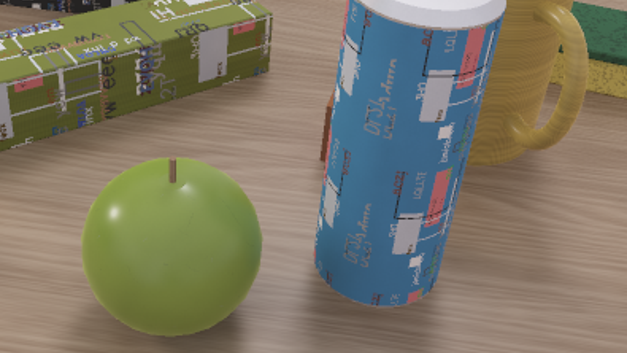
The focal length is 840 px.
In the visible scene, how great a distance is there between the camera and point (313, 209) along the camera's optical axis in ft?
1.272

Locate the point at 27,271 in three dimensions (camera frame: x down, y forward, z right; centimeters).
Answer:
(3.8, 34.0, -11.6)

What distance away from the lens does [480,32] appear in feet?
0.875

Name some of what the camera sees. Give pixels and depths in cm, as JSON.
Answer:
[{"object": "box", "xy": [73, 72], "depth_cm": 39.8}]

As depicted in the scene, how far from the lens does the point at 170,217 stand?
0.939 ft

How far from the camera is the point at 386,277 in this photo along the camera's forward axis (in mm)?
328

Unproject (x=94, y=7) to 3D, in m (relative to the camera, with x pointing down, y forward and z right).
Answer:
(-0.103, 0.507, -0.134)

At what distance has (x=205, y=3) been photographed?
455 mm

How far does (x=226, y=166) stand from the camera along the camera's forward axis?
406 millimetres

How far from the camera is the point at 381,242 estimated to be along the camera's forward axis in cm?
31.7

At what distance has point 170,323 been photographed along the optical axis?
29.4 cm
